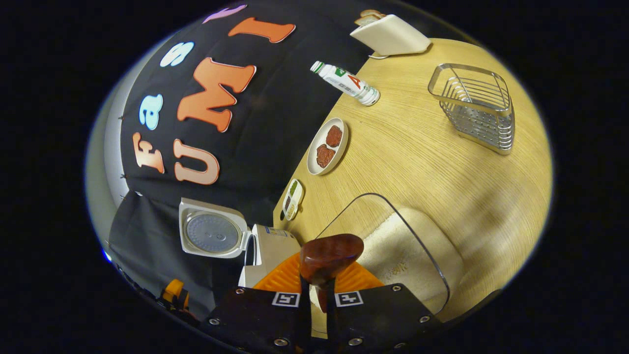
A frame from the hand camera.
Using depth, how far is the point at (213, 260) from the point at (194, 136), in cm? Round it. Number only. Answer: 84
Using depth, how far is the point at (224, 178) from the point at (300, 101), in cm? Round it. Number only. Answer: 63
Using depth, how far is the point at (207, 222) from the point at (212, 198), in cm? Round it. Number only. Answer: 59
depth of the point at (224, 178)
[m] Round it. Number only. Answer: 0.81
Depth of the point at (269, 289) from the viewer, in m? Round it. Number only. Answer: 0.07
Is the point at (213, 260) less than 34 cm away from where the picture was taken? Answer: no
